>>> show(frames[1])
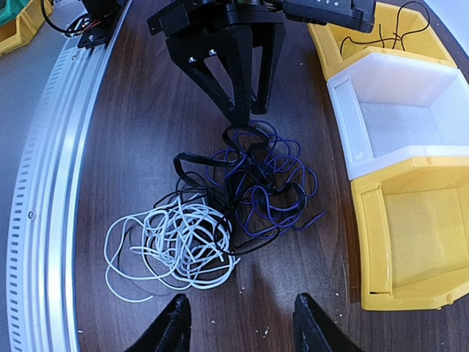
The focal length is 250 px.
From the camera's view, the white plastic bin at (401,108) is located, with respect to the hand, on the right.
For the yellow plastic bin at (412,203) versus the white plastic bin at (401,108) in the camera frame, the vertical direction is down.
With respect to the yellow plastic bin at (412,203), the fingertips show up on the left side of the frame.
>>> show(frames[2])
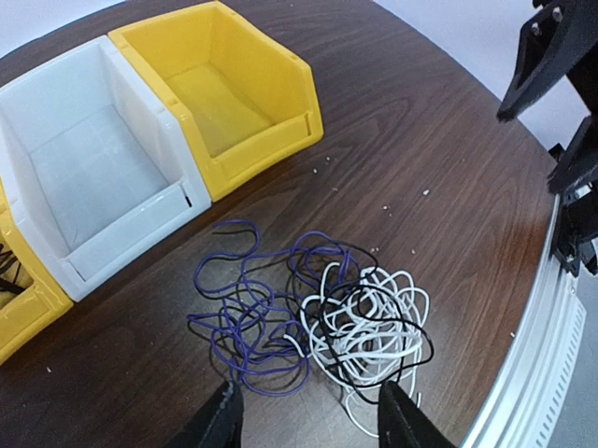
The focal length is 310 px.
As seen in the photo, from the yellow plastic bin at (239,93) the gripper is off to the right.
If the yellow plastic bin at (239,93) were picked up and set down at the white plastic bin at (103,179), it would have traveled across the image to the left.
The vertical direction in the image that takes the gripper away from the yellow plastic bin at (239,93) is down.
